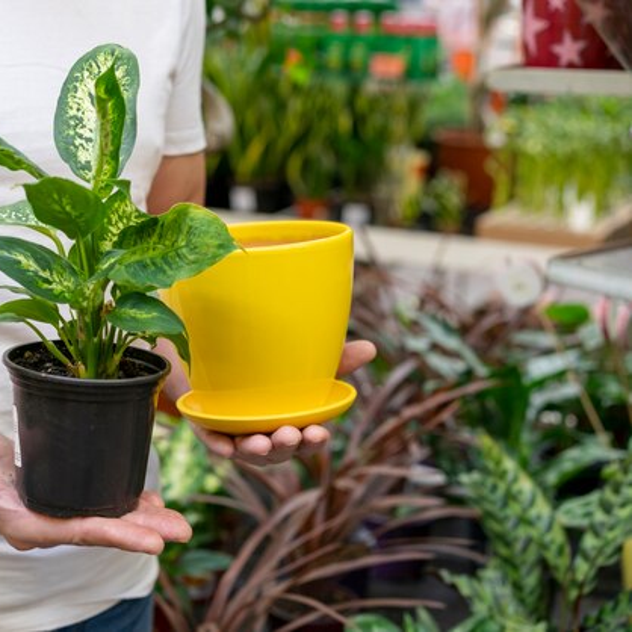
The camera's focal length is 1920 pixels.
Give your best guess for how wide the yellow ceramic pot at column 269, row 328 is.
0.14 m.
Width across the black plastic pot at column 83, row 436, please.
0.13 m.
Figure out the length of the yellow pot saucer at column 266, row 407.
0.13 m.
How far does the yellow pot saucer at column 266, row 407 lie from the point of view of this shot?
1.49 m.
